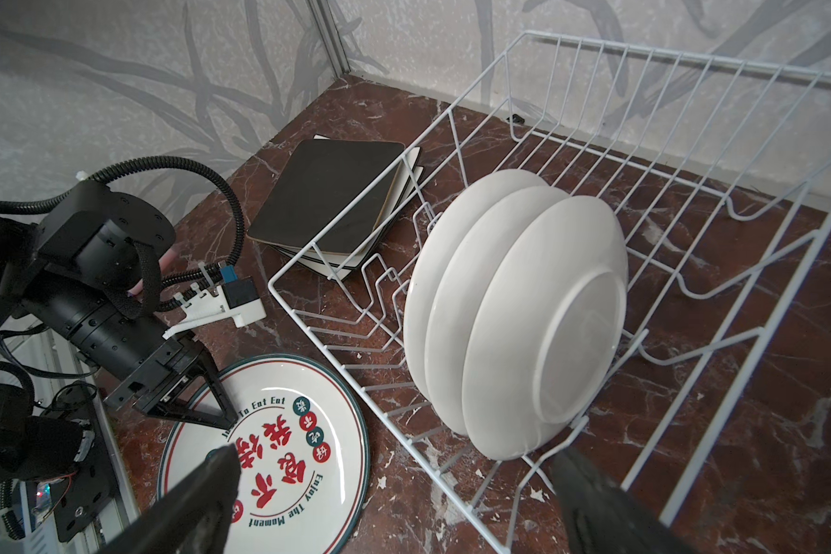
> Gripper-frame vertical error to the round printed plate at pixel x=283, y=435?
0.214 meters down
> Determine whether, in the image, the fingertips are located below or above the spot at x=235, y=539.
above
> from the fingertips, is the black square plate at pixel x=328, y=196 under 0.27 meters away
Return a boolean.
false
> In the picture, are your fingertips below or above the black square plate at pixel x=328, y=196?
below
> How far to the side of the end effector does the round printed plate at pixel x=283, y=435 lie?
0.116 meters to the left
